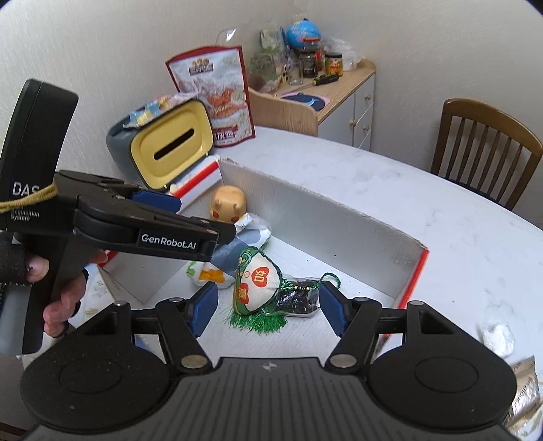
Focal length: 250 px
Where along the depth axis is the spot at x=448, y=157, counting from the camera?

Looking through the camera, the spot at x=448, y=157 is about 79.7 cm away.

How much more distant than the spot at x=199, y=150 is the spot at x=305, y=72?

The spot at x=305, y=72 is farther from the camera than the spot at x=199, y=150 by 25.9 cm.

When you look at this picture and think about how far things are from the camera, which would you say is nearer, the spot at x=295, y=202 or the spot at x=449, y=175?

For the spot at x=295, y=202 versus the spot at x=449, y=175, closer to the camera is the spot at x=295, y=202.

How far is the spot at x=407, y=39 from me, looking through this camera?

As far as I can tell, the spot at x=407, y=39 is 64.5 cm from the camera.

Is the spot at x=226, y=317 at less than 14 cm from the camera?

no

Work out how far the spot at x=449, y=175 is from the spot at x=407, y=39.

A string stretched from the spot at x=449, y=175 to the spot at x=407, y=39 would measure 57.7 cm.

The spot at x=305, y=72 and the spot at x=199, y=150: distance?

The spot at x=305, y=72 and the spot at x=199, y=150 sit about 52.2 cm from each other.

